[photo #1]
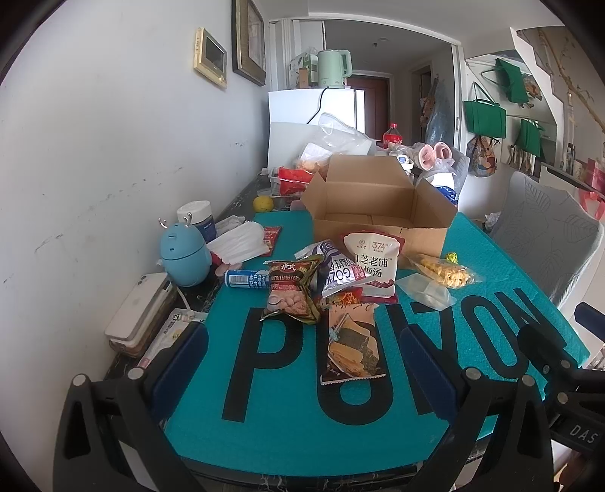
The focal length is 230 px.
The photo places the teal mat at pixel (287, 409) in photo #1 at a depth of 20 cm.
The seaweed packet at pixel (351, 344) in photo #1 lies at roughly 24 cm from the camera.
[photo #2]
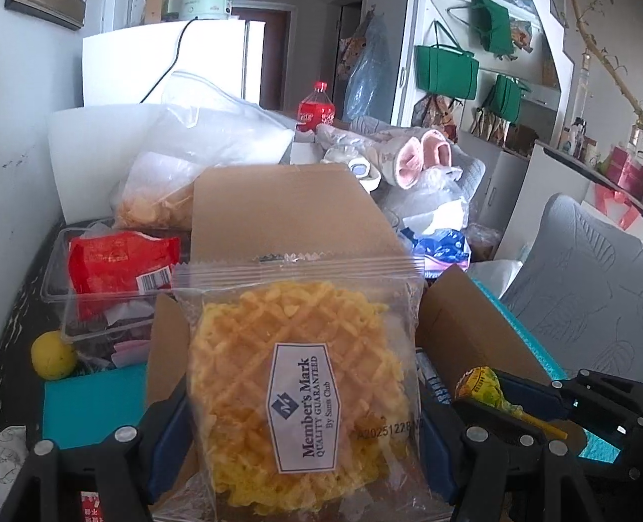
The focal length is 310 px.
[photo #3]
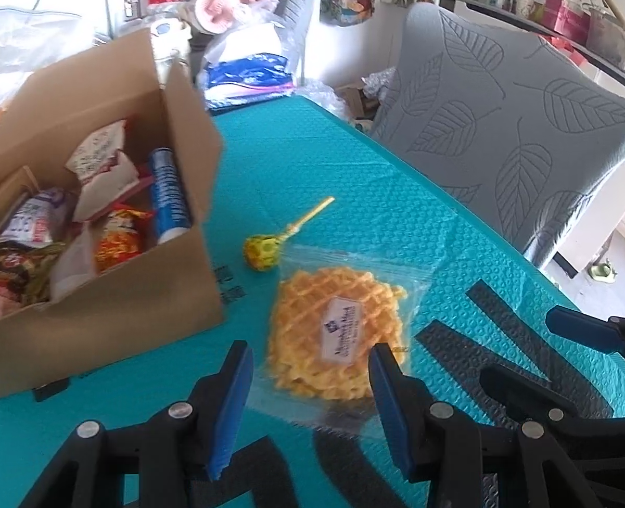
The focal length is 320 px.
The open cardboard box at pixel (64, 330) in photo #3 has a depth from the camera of 13 cm.
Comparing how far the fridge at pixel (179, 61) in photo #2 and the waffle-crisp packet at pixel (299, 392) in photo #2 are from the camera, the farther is the fridge.
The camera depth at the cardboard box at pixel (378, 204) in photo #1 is 56 cm.
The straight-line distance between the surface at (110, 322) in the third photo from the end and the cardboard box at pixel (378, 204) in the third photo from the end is 62 cm.
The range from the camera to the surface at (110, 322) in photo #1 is 26 cm.
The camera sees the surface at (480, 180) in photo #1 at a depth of 169 cm.
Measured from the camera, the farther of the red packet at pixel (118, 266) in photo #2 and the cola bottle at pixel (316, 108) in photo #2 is the cola bottle.
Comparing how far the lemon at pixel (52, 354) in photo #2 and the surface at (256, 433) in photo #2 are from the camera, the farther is the lemon at pixel (52, 354) in photo #2.
